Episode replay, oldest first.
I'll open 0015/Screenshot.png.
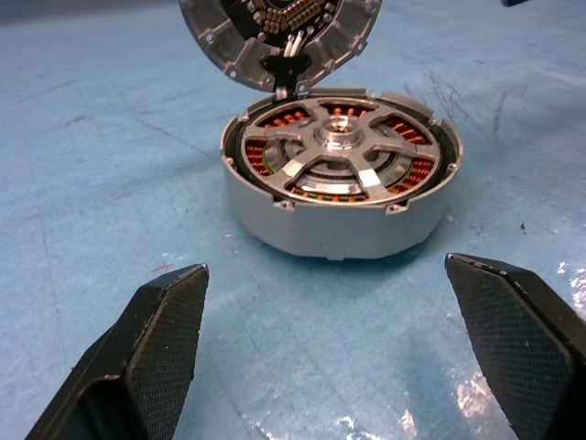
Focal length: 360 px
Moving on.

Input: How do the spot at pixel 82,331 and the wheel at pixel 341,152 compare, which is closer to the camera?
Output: spot at pixel 82,331
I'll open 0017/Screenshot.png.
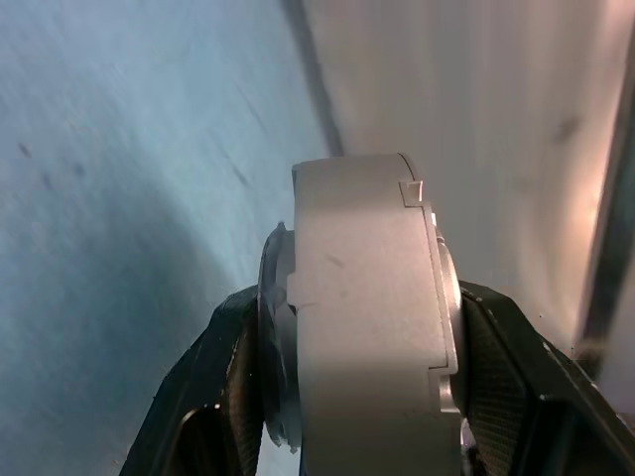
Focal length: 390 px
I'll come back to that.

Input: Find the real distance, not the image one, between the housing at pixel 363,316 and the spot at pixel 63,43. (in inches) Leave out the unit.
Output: 4.2
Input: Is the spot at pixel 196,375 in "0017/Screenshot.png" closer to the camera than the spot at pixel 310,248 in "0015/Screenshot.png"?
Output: Yes
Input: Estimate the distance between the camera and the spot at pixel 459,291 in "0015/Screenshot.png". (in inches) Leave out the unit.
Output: 3.8
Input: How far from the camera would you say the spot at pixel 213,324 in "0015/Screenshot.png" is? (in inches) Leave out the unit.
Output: 4.8
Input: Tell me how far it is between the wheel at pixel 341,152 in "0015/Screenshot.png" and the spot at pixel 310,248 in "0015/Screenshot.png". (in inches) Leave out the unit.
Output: 1.6
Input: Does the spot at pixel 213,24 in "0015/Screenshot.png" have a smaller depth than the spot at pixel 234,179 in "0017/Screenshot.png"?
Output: Yes
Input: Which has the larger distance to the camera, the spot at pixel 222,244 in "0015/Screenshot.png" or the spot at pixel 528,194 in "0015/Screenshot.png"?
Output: spot at pixel 528,194 in "0015/Screenshot.png"
